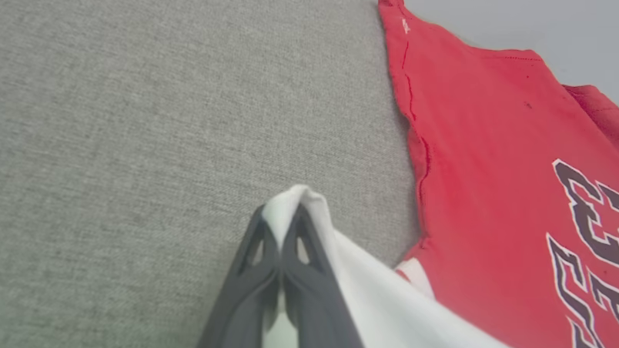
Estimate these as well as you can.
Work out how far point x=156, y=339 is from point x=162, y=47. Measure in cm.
around 13.1cm
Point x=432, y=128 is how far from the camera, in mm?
around 224mm
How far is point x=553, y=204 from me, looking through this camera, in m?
around 0.235m
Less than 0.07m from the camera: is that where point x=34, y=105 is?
no
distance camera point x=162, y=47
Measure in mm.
around 176mm
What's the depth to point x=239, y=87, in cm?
around 18.1cm
